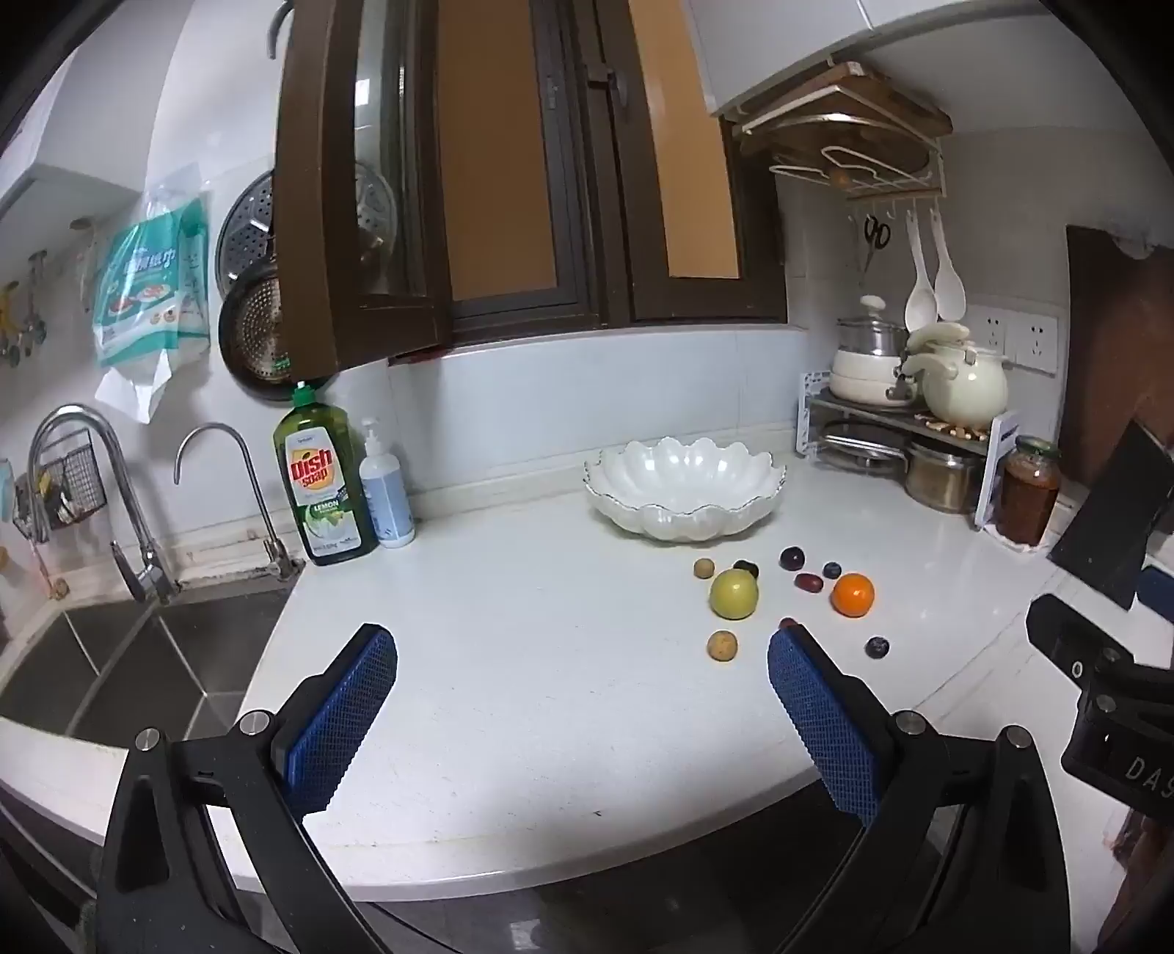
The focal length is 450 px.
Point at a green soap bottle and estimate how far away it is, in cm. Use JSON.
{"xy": [312, 439], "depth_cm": 51.5}
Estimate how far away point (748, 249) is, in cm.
75.7
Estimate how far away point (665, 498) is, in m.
0.676
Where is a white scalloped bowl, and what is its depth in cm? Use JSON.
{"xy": [666, 492], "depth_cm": 69.5}
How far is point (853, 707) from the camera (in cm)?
7.0
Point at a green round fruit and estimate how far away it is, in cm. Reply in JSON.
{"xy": [735, 588], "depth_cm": 40.0}
